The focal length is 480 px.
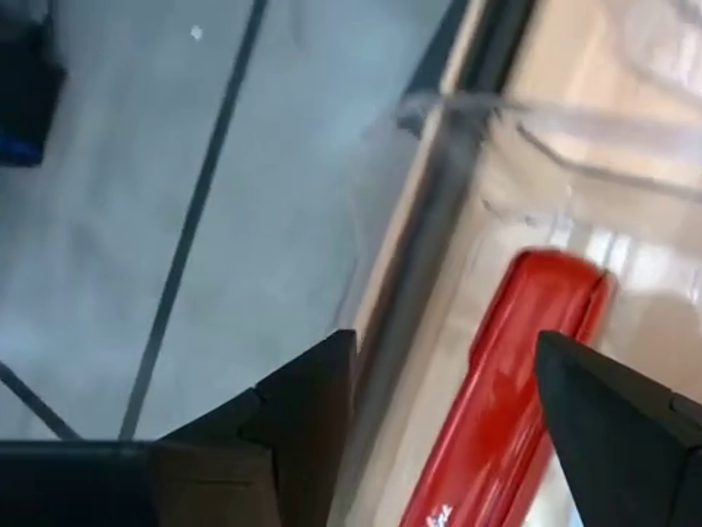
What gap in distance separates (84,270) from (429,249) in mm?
1886

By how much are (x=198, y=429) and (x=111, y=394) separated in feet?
6.085

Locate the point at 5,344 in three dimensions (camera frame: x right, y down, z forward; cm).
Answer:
(-141.8, 33.6, 209.6)

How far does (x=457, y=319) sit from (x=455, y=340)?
0.033 feet

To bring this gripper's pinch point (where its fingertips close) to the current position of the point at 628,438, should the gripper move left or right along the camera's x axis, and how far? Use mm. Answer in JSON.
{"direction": "right", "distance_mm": 19}

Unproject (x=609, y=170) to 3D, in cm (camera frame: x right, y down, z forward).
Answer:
(11.7, -4.2, 20.3)

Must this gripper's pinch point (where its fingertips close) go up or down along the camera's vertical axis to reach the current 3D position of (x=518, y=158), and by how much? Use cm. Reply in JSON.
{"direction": "up", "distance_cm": 7.2}

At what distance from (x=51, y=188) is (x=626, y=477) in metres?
2.307

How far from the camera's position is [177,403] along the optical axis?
1.515 m

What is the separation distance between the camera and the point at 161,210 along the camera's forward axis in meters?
1.622

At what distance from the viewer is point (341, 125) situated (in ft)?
4.169

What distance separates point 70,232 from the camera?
1900mm

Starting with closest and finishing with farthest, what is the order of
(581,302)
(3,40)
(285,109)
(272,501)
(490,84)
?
(272,501) < (581,302) < (490,84) < (285,109) < (3,40)

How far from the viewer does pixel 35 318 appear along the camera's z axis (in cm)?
198.5

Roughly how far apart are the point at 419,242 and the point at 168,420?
150.6 centimetres

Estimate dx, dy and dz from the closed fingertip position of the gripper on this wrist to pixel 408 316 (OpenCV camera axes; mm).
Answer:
(9, 7, 135)

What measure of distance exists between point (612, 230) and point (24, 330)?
232.7 centimetres

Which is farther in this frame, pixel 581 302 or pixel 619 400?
pixel 581 302

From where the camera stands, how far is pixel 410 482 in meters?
0.239

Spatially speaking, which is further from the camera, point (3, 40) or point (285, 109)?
point (3, 40)

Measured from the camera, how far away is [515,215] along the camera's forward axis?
0.223 metres

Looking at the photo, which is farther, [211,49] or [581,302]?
[211,49]

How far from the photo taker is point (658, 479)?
5.8cm

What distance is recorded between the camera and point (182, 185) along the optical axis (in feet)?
5.176

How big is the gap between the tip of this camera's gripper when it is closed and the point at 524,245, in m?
0.130

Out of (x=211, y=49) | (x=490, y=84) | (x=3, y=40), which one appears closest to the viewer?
(x=490, y=84)

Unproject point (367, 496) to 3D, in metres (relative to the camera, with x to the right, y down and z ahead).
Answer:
(0.009, 0.121, 0.244)
